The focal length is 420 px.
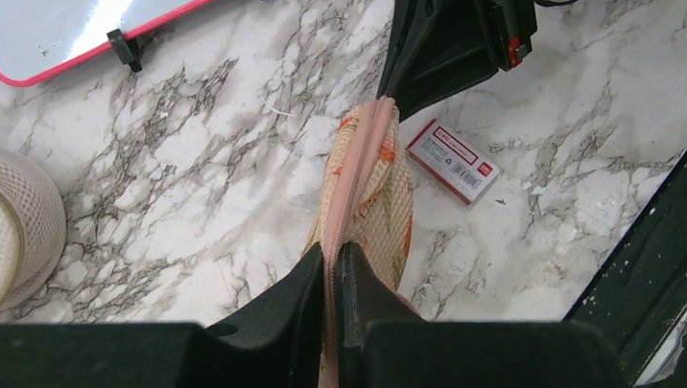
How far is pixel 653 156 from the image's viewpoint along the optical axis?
0.334 metres

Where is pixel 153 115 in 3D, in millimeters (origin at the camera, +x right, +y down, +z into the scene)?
(-189, -78, 416)

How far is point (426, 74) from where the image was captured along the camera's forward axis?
0.828 feet

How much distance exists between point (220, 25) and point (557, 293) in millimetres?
401

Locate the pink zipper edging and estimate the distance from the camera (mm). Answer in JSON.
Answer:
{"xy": [358, 160], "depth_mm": 148}

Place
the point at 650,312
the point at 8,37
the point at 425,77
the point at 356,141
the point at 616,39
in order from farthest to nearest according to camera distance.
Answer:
the point at 8,37 → the point at 616,39 → the point at 650,312 → the point at 425,77 → the point at 356,141

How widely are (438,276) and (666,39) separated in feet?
0.939

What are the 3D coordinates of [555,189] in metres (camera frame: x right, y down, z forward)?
(0.176, -0.004, 0.341)

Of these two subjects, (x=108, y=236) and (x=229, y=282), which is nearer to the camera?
(x=229, y=282)

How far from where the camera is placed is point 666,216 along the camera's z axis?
1.062 feet

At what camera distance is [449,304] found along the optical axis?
0.336 m

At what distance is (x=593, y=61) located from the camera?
35.8 centimetres

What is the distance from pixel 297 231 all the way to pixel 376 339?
0.339m

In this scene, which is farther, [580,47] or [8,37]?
[8,37]

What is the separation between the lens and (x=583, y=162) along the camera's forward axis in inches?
13.46

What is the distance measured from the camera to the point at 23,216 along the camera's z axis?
349mm

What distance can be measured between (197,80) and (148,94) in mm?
53

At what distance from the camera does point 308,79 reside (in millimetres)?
398
